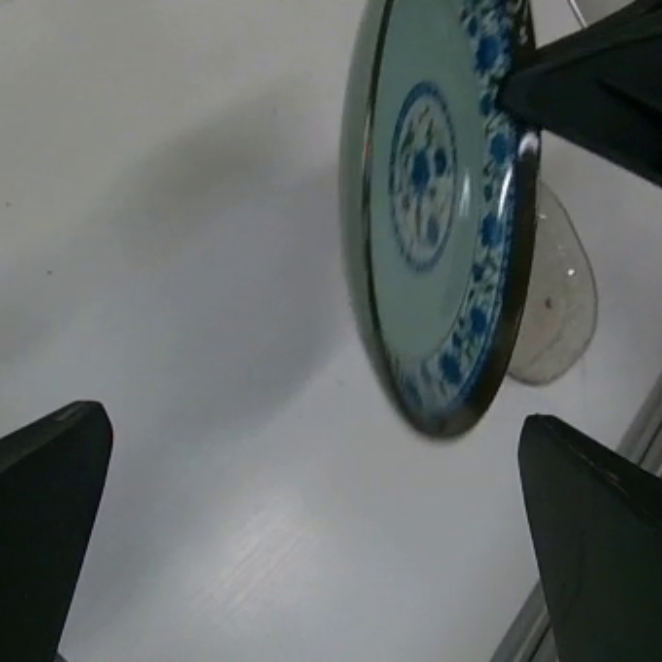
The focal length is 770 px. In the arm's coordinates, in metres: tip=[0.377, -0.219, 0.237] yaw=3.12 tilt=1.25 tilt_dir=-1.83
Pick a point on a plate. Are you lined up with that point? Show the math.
Plate: at (439, 168)
Spot straight below the gripper: (16, 497)
Error right in the image ~ 0.068 m
Error up in the image ~ 0.093 m
Image right, in the arm's axes = (cos(yaw), sin(yaw)) = (cos(3.12), sin(3.12)) = (-1.000, 0.022)
Image up, in the arm's axes = (-sin(yaw), cos(yaw)) = (-0.022, -1.000)
Move = error right * image right + error up * image up = 0.068 * (-1.000, 0.022) + 0.093 * (-0.022, -1.000) = (-0.070, -0.092) m
Target = tip + move = (0.377, -0.219) + (-0.070, -0.092) = (0.307, -0.311) m
Length of the move = sqrt((-0.070)**2 + (-0.092)**2) = 0.116 m
Lined up (within 0.02 m)? 0.116 >= 0.02, so no
